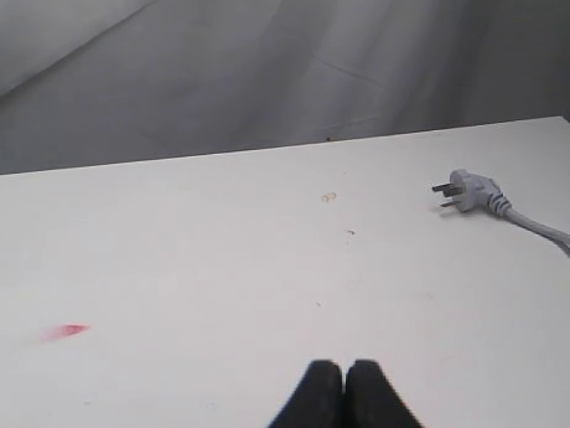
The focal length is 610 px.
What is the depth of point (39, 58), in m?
0.85
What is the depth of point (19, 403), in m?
0.37
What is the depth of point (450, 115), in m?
0.97
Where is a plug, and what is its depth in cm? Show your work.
Pixel: (466, 190)
Edges: (441, 185), (509, 203)
Span in the image = √((509 − 441)² + (203 − 185)²) = 70 px
Physical span ≈ 5.9 cm
Distance from the camera = focal length × physical span ÷ span in the image = 610 × 5.9 ÷ 70 = 51.4 cm
